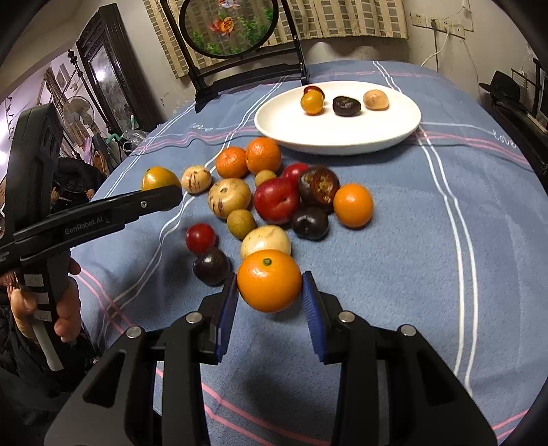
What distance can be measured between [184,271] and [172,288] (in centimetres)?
2.1

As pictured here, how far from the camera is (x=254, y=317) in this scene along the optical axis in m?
0.147

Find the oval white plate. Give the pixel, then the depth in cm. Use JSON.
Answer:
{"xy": [337, 137], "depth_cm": 25.9}

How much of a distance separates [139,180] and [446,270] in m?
0.492

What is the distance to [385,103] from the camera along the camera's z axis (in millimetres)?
266

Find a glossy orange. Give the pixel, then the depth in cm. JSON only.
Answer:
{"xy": [269, 281], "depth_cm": 10.2}

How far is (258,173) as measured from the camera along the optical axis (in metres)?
0.236

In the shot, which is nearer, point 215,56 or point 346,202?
point 346,202

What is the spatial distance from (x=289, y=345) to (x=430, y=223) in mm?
153

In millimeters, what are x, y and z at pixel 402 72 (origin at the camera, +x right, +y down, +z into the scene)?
(349, -403, 368)

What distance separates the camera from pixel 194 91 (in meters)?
1.244

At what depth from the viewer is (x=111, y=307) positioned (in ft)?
0.556

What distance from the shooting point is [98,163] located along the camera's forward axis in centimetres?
139.0

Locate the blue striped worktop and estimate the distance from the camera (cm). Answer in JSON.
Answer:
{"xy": [427, 257], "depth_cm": 13.2}

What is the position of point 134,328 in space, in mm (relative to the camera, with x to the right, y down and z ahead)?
(-54, 41, 62)

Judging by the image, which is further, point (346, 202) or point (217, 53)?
point (217, 53)

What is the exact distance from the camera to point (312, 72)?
1.706 ft

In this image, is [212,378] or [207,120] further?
[207,120]

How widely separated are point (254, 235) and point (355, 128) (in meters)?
0.223

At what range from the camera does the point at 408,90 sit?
29.9 cm
